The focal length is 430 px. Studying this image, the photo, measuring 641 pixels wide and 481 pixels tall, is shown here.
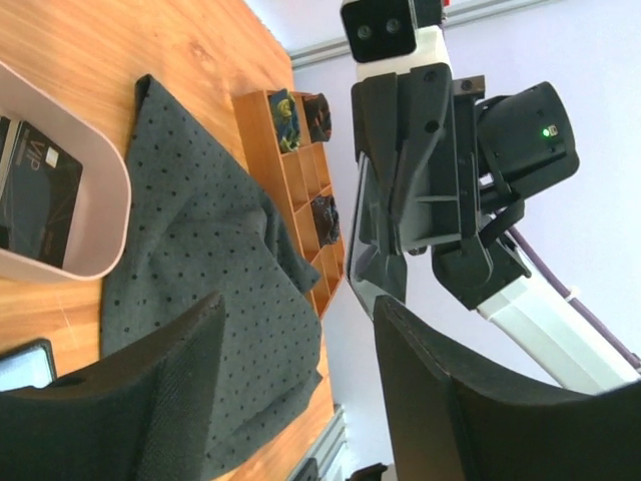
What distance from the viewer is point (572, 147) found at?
306 mm

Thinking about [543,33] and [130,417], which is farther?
[543,33]

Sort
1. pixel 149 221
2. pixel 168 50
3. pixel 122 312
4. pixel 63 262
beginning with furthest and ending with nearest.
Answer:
pixel 168 50, pixel 149 221, pixel 122 312, pixel 63 262

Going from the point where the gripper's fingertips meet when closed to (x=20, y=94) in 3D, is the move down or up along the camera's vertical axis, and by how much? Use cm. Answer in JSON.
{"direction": "up", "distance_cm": 10.3}

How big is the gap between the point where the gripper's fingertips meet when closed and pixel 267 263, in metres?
0.29

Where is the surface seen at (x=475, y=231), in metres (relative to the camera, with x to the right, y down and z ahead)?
(0.090, -0.005, 0.255)

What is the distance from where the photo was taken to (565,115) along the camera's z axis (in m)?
0.30

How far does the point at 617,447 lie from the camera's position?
0.04 meters

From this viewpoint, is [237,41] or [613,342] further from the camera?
[237,41]

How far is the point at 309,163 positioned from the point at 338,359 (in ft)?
1.35

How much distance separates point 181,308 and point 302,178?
0.36 meters

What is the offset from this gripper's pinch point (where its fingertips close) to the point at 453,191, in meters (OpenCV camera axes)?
(0.082, -0.048, 0.101)

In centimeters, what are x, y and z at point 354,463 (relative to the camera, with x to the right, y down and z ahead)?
(6.9, 46.2, 89.1)

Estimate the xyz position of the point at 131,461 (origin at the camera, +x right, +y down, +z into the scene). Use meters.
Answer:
(-0.027, 0.032, 0.060)

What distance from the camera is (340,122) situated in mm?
907

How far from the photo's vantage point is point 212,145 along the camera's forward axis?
0.45m

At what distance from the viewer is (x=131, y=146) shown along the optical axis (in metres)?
0.36

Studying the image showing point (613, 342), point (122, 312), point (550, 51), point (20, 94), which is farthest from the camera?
point (550, 51)

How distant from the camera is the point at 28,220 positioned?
0.25 m

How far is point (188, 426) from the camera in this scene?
89 mm

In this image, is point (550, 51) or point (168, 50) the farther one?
point (550, 51)

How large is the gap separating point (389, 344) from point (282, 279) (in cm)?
35.0

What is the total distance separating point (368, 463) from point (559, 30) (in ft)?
2.98

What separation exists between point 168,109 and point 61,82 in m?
0.10

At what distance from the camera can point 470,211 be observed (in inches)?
10.05

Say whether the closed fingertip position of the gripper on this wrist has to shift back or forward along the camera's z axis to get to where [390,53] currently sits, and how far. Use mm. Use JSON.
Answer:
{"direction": "forward", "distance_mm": 123}
